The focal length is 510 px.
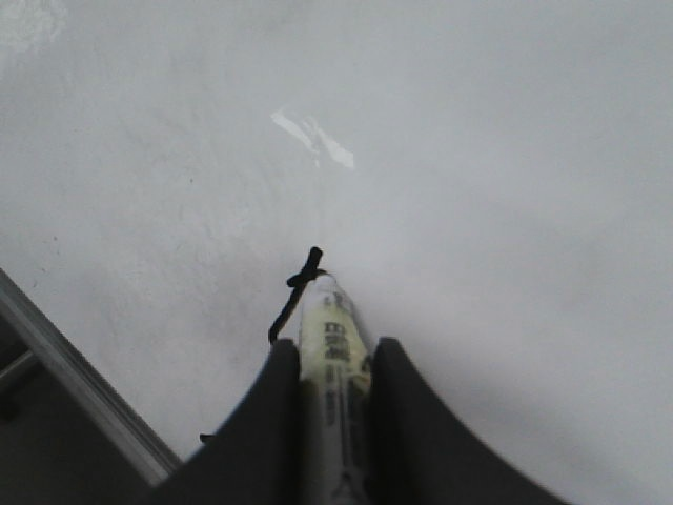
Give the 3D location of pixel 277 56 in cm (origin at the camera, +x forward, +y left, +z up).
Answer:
(19.5, 2.4, 7.0)

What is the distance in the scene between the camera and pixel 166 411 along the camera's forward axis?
236 mm

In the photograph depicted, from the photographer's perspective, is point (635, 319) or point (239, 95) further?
point (239, 95)

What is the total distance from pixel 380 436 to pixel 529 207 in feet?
0.293

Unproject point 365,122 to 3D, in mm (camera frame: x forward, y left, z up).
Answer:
(179, -9, 41)

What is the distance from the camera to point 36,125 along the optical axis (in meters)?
0.271

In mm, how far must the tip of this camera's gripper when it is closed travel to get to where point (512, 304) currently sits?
67

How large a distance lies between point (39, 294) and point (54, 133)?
0.280 feet

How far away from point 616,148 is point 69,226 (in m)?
0.244

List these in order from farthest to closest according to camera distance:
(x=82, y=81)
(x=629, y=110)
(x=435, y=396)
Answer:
1. (x=82, y=81)
2. (x=629, y=110)
3. (x=435, y=396)

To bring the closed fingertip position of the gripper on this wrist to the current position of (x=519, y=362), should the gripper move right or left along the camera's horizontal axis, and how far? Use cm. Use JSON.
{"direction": "right", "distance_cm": 5.4}

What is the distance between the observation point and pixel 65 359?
26.6 cm

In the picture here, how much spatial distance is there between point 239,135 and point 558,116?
11.8 cm

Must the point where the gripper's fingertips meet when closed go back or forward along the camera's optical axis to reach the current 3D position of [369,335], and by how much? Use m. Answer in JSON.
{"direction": "forward", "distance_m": 0.066}

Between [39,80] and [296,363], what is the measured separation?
0.246 m

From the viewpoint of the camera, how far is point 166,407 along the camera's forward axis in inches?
9.27

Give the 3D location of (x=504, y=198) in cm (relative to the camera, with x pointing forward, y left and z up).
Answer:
(15.7, -5.0, 1.3)

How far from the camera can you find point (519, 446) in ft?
0.526

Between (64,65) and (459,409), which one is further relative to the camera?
(64,65)

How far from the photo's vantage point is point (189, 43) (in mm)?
216

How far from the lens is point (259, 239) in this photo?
0.204m

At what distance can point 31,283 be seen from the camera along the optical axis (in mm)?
280

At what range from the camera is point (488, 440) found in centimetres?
16.5

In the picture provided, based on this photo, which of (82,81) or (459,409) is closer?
(459,409)

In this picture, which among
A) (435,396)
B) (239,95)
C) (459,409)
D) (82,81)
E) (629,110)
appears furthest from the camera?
(82,81)

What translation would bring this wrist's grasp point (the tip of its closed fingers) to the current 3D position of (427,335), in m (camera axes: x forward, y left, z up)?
(0.055, -0.028, 0.000)
